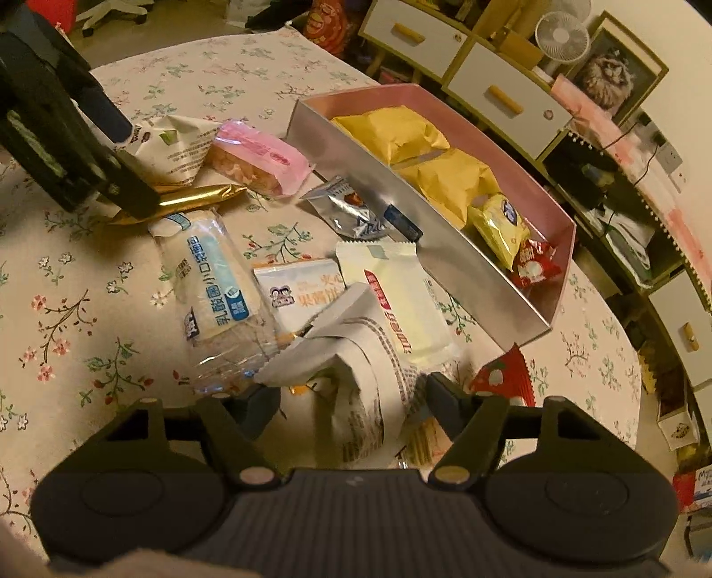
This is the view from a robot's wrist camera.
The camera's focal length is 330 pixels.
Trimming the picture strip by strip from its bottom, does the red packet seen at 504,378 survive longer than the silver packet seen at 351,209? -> no
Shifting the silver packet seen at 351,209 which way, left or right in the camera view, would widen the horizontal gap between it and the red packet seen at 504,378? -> left
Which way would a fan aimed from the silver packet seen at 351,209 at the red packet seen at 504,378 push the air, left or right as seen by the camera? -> right
